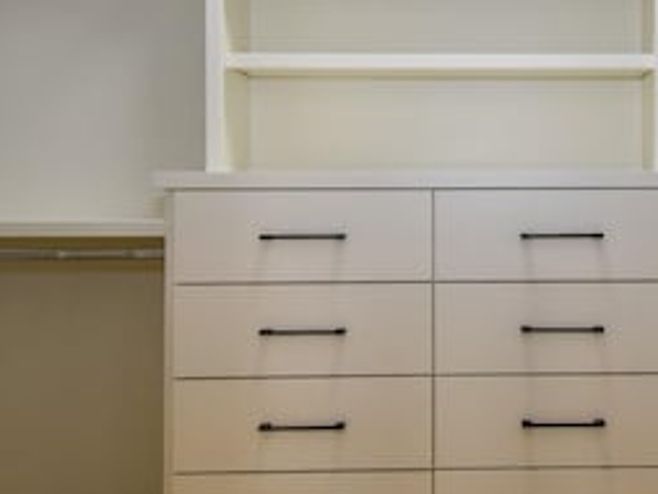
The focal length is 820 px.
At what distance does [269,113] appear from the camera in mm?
2283

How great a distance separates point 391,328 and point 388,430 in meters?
0.21

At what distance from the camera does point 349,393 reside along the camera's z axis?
1772 mm

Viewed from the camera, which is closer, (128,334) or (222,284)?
(222,284)

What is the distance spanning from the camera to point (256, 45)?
2.28 meters

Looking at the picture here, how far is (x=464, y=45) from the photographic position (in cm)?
218

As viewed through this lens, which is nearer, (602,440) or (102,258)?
(602,440)

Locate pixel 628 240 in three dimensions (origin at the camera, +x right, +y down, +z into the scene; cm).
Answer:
(63, -1, 165)

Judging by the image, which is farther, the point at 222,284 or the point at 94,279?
the point at 94,279

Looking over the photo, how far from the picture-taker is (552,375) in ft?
5.57

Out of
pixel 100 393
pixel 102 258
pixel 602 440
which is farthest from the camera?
pixel 100 393

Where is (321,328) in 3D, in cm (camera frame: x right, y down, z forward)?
(0, 17, 177)

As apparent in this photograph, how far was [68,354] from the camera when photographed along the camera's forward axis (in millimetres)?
2485

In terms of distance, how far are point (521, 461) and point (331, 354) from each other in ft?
1.50

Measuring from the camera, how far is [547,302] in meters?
1.69

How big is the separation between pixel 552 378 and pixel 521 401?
3.2 inches

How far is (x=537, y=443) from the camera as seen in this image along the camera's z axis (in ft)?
5.60

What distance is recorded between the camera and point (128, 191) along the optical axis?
2.42 m

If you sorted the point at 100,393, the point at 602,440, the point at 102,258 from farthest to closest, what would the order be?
the point at 100,393, the point at 102,258, the point at 602,440

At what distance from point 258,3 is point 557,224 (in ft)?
3.55

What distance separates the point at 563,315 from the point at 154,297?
1.21 m

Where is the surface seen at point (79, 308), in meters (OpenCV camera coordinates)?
(-0.66, 0.16, 2.47)

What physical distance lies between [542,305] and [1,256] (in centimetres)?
126
